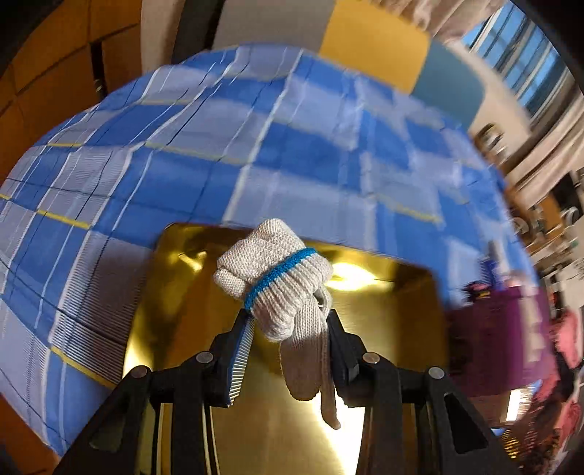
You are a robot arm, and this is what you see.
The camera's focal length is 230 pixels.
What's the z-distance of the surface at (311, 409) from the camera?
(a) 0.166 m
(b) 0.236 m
a
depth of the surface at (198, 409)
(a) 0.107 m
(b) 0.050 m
b
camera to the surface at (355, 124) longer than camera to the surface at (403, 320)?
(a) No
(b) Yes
b
